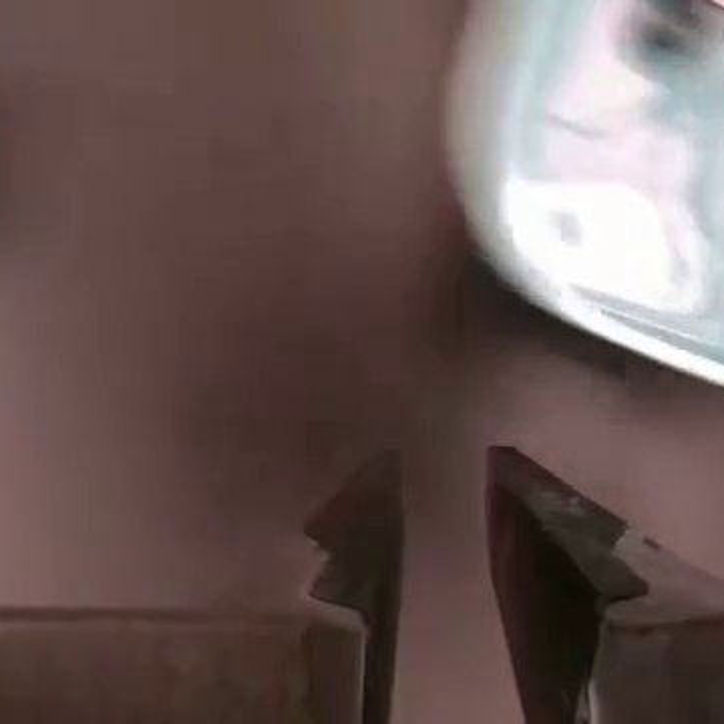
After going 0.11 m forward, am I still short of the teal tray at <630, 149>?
No.
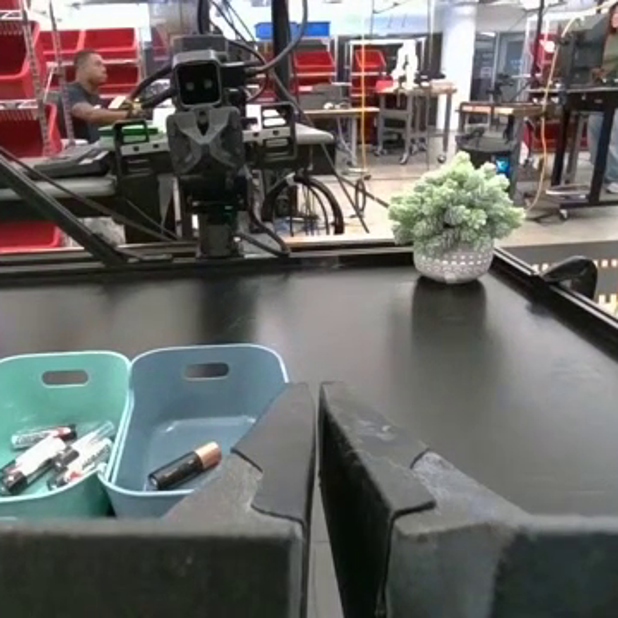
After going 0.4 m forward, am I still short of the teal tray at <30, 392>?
No.
